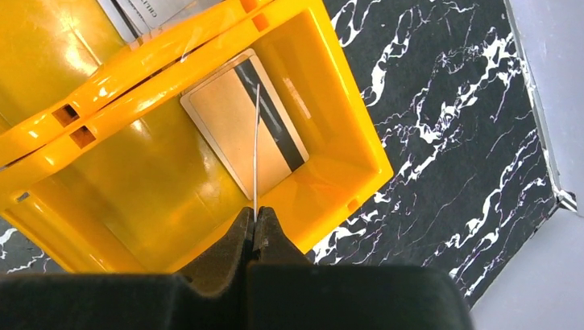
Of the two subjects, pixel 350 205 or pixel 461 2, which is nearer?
pixel 350 205

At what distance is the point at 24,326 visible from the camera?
0.028 metres

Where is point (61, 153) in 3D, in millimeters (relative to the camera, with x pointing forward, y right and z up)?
(126, -87, 4)

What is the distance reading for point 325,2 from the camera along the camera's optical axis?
10.22 inches

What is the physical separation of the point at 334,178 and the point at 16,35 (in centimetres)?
19.2

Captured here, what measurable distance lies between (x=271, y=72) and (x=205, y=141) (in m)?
0.063

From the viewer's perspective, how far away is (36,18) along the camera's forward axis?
17.3 centimetres

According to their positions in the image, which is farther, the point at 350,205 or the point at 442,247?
the point at 442,247

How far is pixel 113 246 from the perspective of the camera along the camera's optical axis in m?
0.196

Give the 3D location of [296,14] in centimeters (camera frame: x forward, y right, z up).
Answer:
(16.4, 0.2, 7.0)

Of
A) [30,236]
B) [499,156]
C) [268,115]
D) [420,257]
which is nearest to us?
[30,236]

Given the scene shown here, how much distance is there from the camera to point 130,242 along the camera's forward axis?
0.217 m

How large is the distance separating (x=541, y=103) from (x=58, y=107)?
489mm

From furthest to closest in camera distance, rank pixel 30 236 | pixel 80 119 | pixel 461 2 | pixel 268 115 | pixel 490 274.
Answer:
pixel 490 274
pixel 461 2
pixel 268 115
pixel 30 236
pixel 80 119

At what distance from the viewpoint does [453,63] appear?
0.337 m

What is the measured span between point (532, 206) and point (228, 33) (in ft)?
1.532

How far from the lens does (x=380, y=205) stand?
325 mm

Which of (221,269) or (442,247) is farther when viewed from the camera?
(442,247)

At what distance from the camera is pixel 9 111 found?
0.570 feet

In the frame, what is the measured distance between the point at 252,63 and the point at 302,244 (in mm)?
121

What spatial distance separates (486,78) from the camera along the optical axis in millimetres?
366

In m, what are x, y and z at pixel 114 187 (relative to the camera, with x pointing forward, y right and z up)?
(0.207, -0.108, -0.013)

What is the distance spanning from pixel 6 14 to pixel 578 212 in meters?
0.663
